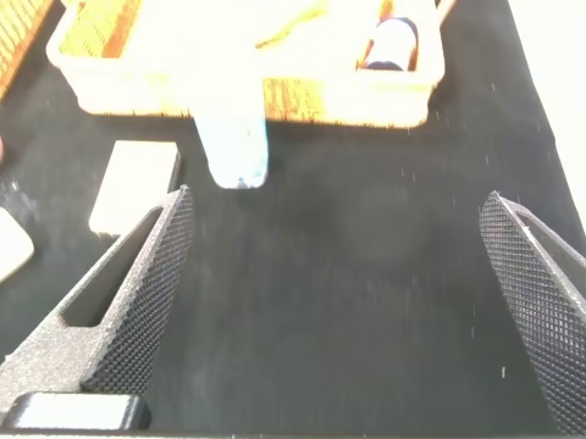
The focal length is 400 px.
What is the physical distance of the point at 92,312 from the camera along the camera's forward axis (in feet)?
0.292

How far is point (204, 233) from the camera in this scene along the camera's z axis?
377 millimetres

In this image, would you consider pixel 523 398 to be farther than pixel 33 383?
Yes

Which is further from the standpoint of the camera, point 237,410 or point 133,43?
point 133,43

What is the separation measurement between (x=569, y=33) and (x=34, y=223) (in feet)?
2.029

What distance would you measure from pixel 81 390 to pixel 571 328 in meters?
0.100

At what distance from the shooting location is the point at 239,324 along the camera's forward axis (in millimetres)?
333

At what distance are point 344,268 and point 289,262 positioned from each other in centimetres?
5.0

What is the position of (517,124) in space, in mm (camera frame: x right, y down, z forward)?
(247, -104, 427)

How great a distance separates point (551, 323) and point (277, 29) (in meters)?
0.498

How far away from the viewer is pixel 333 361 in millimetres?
315

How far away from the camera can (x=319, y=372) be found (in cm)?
31.2

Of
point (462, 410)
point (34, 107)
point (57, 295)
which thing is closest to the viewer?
point (462, 410)

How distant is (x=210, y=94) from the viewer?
0.970ft

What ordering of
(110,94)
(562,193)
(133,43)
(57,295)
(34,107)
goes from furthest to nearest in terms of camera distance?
1. (133,43)
2. (34,107)
3. (110,94)
4. (562,193)
5. (57,295)

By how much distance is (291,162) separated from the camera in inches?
16.30

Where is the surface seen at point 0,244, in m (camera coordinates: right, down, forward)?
(-0.263, 0.023, 0.363)

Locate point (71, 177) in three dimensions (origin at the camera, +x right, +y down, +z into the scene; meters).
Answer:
(-0.227, -0.043, 0.414)

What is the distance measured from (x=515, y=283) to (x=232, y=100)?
24.7 centimetres

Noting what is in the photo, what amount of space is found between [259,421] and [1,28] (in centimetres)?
51.5

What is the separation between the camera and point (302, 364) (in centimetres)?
31.6

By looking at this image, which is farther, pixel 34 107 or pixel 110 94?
pixel 34 107

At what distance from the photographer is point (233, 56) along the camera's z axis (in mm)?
286
